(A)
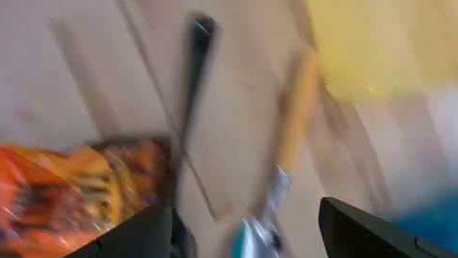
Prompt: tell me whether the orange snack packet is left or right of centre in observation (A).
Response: left

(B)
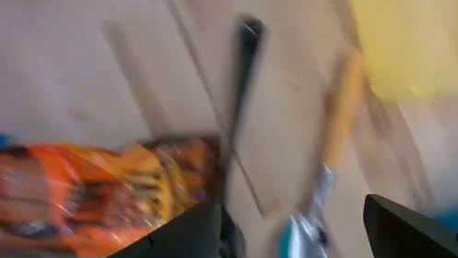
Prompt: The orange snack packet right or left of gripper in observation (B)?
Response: left

